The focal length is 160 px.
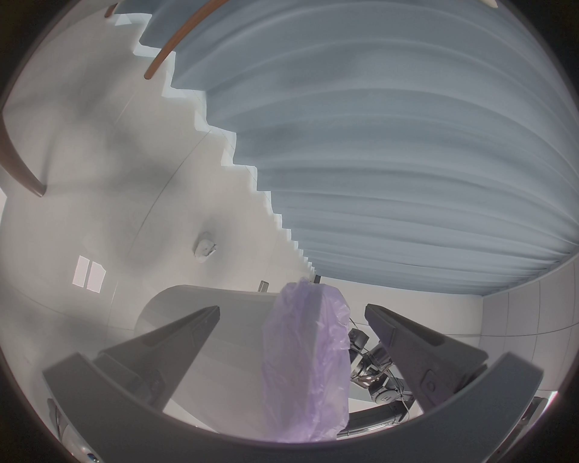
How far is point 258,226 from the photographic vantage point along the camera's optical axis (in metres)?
0.850

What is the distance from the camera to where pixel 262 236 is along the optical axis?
2.954ft

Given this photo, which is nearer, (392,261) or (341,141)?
(341,141)

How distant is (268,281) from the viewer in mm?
1023

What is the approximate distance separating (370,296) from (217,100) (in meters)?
2.490

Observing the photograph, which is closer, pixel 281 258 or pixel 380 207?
pixel 380 207

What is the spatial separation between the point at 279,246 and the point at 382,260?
2.757 ft

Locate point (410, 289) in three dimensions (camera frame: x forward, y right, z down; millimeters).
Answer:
(1784, 1691, 807)

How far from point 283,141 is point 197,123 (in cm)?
33.4

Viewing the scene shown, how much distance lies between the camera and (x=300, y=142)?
1.506 ft

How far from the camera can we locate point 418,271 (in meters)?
1.121

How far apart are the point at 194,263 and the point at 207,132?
508 mm

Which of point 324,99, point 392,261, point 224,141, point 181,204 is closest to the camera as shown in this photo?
point 324,99

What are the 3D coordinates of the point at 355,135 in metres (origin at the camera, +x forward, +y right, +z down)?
(0.394, 0.192, -0.282)

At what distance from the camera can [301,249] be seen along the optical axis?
1.504m

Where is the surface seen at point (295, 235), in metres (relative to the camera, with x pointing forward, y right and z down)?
(1.205, 0.040, 0.031)

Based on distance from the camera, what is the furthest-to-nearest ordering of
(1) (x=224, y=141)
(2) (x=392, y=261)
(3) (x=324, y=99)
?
1. (2) (x=392, y=261)
2. (1) (x=224, y=141)
3. (3) (x=324, y=99)

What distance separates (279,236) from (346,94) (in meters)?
0.896

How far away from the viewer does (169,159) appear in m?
0.393

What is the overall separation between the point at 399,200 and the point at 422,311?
2165 mm

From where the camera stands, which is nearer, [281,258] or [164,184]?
[164,184]

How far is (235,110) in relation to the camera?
16.66 inches

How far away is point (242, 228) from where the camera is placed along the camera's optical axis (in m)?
0.742
